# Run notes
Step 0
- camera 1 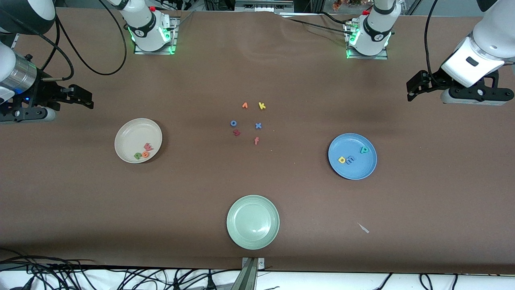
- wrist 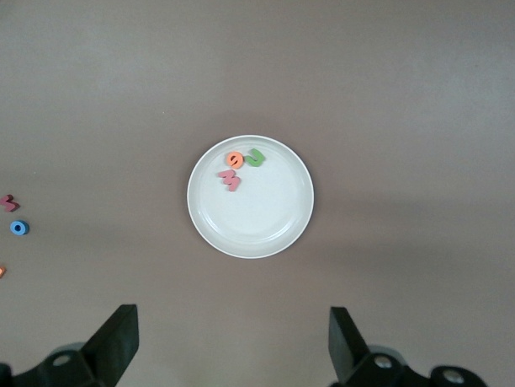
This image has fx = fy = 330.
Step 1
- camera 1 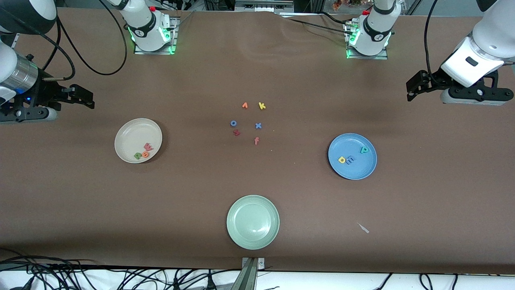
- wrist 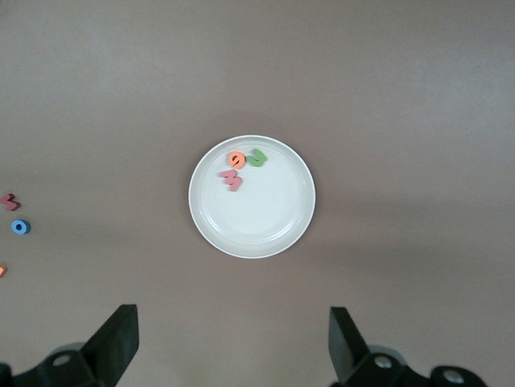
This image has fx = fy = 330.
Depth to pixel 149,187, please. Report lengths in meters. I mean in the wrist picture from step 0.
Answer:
0.536
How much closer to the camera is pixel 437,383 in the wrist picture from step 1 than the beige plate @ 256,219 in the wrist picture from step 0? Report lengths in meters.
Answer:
0.447
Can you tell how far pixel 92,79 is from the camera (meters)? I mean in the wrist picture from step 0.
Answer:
0.499
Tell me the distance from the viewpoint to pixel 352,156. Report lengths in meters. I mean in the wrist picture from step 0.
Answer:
0.519
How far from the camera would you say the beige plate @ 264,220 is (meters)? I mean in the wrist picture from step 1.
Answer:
0.540
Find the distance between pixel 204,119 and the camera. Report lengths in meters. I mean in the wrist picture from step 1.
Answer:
0.510
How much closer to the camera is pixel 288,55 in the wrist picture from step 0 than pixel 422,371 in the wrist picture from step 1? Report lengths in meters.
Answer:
0.110
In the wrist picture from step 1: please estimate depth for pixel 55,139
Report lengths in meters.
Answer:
0.520
